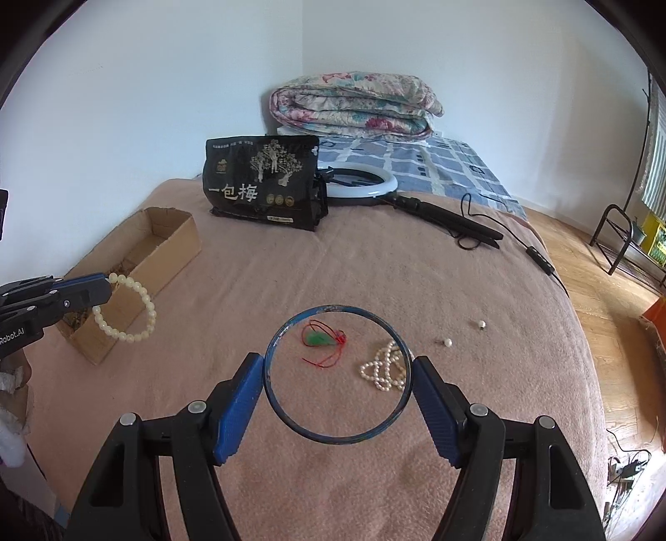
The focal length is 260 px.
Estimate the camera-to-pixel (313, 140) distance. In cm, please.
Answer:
It's about 32.4 cm away.
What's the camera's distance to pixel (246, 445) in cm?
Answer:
Close to 17.7 cm.
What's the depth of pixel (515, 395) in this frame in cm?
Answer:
I'd estimate 20.0 cm.
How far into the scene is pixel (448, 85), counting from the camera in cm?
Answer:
Approximately 98.2 cm.
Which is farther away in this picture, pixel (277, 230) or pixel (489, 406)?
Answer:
Pixel (277, 230), it's more distant.
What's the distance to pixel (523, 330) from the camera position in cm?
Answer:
Around 25.7 cm.
